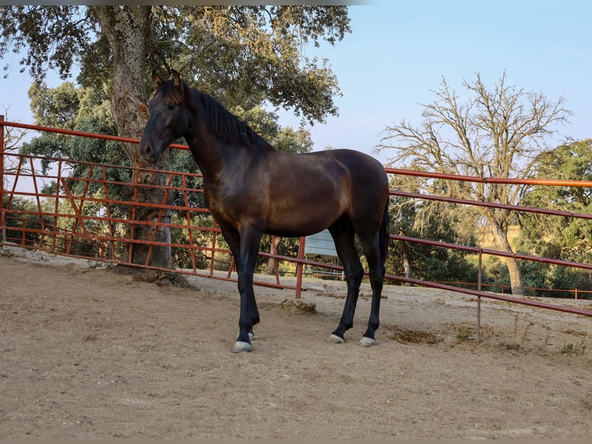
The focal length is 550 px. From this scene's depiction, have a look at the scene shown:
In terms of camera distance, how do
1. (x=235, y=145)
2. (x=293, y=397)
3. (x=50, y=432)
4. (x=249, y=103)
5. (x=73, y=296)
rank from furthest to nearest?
(x=249, y=103) > (x=73, y=296) > (x=235, y=145) > (x=293, y=397) > (x=50, y=432)

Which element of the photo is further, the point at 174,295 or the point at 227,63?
the point at 227,63

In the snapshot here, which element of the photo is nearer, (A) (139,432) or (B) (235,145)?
(A) (139,432)

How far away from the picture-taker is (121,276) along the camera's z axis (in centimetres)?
635

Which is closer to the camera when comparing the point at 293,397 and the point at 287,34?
the point at 293,397

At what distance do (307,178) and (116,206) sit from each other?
54.0 feet

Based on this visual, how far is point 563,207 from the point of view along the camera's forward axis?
24188 mm

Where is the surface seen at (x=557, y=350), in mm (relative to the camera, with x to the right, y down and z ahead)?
(2313, 1138, 4875)

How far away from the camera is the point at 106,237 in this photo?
21.2 feet

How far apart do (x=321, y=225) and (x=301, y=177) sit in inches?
16.4

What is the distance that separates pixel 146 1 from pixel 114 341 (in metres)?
3.49

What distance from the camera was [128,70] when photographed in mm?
7109

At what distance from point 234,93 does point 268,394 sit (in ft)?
26.1

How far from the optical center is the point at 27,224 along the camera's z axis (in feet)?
60.9

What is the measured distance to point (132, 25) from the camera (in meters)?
7.31

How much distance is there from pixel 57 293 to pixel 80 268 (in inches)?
60.5

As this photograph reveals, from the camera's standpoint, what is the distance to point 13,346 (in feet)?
11.3

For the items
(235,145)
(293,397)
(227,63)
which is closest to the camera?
(293,397)

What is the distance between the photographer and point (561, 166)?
2400 centimetres

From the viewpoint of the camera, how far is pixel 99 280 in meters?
6.04

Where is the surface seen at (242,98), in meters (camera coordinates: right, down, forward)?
(-1.01, -2.33, 10.41)

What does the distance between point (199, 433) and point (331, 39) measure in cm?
792

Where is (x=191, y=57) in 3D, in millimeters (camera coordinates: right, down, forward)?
(-1727, -2709, 9094)
